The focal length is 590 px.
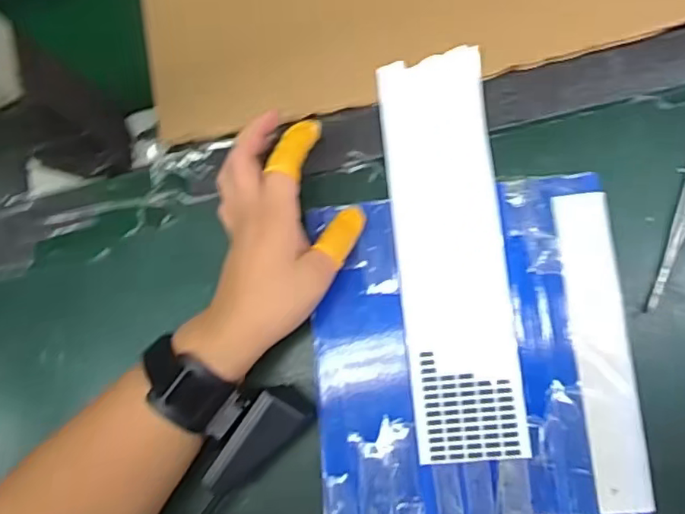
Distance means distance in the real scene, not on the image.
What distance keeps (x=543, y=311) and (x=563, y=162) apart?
98 mm

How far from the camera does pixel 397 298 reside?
0.38 metres

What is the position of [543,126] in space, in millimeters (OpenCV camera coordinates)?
(132, -86, 382)

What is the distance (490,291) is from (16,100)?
0.29 meters

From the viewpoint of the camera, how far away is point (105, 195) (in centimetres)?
42.7

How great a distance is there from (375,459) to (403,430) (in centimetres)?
2.5

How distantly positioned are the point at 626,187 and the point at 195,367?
287 mm

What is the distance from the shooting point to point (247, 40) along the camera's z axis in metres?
0.41

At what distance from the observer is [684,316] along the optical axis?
35.7 centimetres

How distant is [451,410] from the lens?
1.173 ft

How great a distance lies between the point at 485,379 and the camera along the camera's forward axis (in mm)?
357

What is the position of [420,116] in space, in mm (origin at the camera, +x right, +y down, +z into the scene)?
(52, -94, 392)

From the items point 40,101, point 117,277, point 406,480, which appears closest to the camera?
point 40,101

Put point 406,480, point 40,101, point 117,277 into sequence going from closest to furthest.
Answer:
1. point 40,101
2. point 406,480
3. point 117,277

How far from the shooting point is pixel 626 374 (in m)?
0.35

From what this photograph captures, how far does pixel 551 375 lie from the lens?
354 millimetres

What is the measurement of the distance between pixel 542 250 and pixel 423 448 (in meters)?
0.14

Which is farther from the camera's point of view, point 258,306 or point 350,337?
point 350,337

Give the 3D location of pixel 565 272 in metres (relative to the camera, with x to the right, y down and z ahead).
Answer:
(0.139, 0.010, 0.365)

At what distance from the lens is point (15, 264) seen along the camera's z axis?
43.2 centimetres

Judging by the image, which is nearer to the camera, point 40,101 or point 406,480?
point 40,101

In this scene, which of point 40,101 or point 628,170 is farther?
point 628,170

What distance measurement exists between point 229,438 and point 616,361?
235mm
